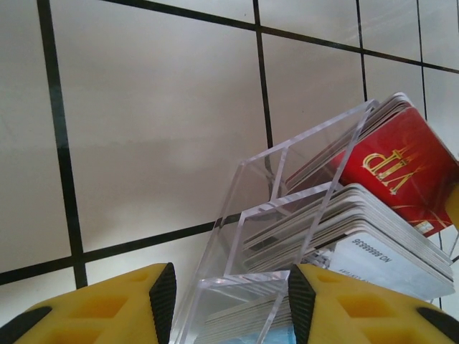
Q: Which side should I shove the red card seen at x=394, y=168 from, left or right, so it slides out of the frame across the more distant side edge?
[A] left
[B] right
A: B
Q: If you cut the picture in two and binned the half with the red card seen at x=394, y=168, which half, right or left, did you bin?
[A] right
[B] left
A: A
